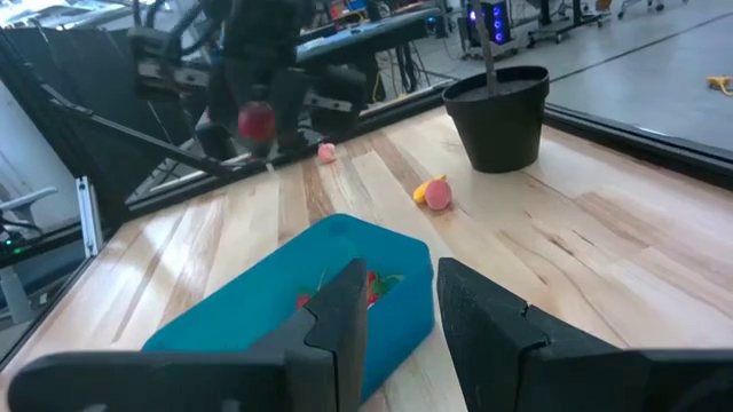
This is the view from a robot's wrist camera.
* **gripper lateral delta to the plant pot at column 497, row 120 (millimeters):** right 132
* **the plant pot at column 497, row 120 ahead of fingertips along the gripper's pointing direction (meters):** 0.321
